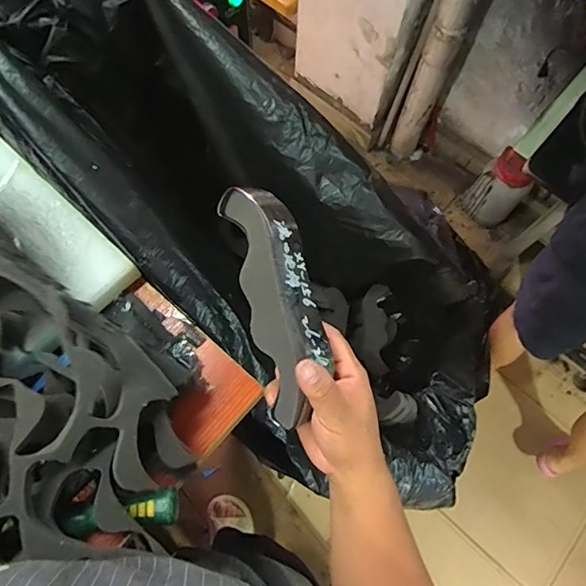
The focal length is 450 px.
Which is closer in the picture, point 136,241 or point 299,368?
point 299,368

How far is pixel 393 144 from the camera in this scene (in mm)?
1864

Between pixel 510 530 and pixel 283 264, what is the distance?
54.20 inches

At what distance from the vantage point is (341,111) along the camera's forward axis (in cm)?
185.2

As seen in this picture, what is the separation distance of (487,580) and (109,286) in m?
1.360

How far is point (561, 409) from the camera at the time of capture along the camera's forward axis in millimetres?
1562

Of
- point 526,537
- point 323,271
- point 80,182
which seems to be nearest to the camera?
point 80,182

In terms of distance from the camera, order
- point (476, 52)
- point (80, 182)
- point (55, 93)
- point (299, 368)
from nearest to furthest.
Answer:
point (299, 368) < point (80, 182) < point (55, 93) < point (476, 52)

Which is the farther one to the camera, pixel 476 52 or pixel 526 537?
pixel 476 52

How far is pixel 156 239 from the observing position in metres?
0.521

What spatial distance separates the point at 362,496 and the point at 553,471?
122.6cm

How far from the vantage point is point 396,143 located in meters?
1.850

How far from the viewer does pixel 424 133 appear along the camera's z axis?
1861mm

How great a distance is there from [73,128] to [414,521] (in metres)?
1.480

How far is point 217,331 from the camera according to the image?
0.561m

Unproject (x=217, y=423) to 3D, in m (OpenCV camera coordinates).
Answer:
(-0.084, 0.146, 0.499)

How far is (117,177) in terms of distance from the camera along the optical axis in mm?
508

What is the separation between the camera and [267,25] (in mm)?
2055

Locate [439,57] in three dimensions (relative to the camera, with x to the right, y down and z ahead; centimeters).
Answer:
(46.7, -75.0, 142.7)

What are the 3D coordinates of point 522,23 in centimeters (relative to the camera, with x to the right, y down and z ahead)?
(68.9, -80.8, 134.2)

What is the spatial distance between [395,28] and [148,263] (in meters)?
1.290

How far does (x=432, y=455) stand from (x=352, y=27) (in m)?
1.419

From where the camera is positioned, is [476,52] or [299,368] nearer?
[299,368]
